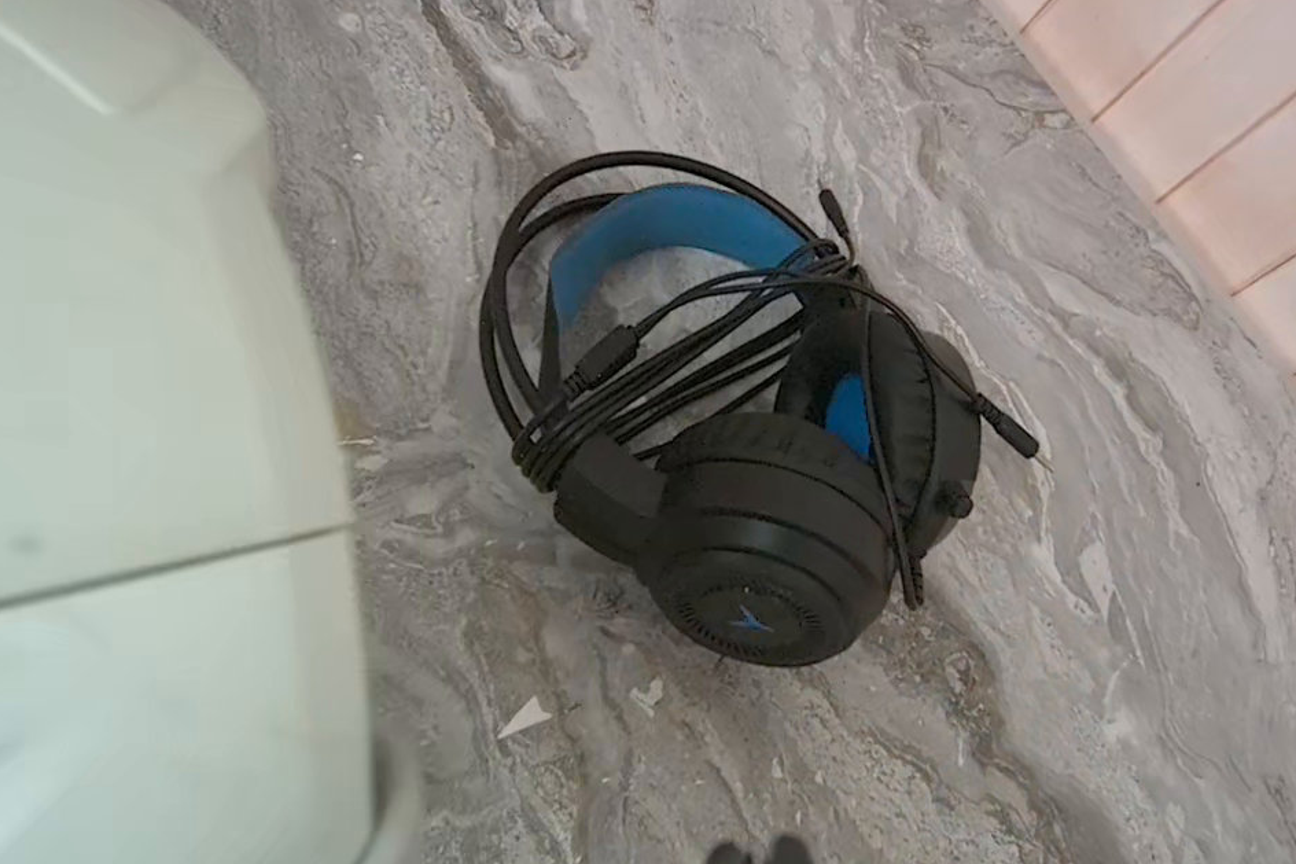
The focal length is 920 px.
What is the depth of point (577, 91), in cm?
46.9
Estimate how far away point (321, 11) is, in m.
0.433
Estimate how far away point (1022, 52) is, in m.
0.615
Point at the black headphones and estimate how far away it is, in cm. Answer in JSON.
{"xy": [765, 521], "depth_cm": 31.3}
